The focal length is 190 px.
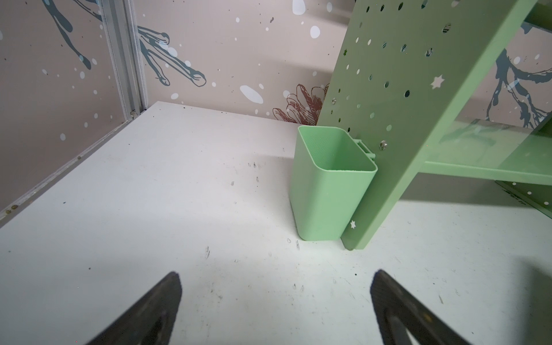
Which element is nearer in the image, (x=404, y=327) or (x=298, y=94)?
(x=404, y=327)

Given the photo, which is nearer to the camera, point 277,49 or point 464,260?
point 464,260

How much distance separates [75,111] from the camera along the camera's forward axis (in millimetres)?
329

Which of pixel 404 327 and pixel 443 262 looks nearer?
pixel 404 327

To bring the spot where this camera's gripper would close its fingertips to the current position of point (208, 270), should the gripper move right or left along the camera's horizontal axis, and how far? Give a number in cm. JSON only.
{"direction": "left", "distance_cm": 6.3}

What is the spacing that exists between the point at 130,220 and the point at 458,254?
0.413 metres

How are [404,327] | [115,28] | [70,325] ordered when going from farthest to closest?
[115,28]
[70,325]
[404,327]

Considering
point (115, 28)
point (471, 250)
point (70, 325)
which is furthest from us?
point (115, 28)

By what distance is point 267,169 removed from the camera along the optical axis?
334mm

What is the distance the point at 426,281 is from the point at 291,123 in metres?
0.406

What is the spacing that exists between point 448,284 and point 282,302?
0.199 meters

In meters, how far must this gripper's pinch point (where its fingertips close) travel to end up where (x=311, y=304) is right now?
0.113

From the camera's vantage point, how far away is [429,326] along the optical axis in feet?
0.205

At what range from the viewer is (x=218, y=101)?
1.650 feet

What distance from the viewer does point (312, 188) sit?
18.6 cm

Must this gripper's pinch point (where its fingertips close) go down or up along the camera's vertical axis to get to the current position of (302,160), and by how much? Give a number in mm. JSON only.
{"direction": "up", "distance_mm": 58}

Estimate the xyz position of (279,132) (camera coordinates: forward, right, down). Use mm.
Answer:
(466, 11, -80)

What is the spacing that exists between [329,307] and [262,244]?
85 millimetres

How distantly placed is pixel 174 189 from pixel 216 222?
7.7 cm

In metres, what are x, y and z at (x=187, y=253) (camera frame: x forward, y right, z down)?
(0.193, -0.087, 0.080)

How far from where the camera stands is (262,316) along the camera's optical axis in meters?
0.164

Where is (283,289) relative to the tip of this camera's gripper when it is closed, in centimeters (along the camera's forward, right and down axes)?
(9.0, 0.9, 5.7)

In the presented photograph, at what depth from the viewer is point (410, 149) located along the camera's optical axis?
159 millimetres

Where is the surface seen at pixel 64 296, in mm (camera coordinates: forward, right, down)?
(149, -161, 92)

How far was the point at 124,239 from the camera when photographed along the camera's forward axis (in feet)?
0.631

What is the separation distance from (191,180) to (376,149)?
238 mm

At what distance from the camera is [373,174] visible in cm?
17.2
